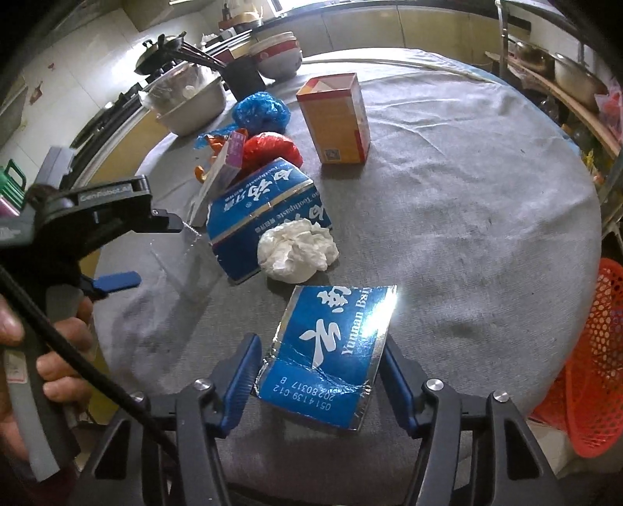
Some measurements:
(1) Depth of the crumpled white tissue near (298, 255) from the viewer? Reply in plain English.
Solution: Measured from the camera, the crumpled white tissue near (298, 255) is 14.5 cm away.
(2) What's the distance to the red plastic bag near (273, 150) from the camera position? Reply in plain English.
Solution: From where the picture was taken, the red plastic bag near (273, 150) is about 19.2 cm away.
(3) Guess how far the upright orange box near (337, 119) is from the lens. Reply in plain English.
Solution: The photo places the upright orange box near (337, 119) at a depth of 17.0 cm.
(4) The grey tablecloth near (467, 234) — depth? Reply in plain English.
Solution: From the viewpoint of this photo, the grey tablecloth near (467, 234) is 14.9 cm away.
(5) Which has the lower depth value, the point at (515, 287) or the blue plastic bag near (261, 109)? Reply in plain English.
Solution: Looking at the point at (515, 287) and the blue plastic bag near (261, 109), the camera sits closer to the point at (515, 287).
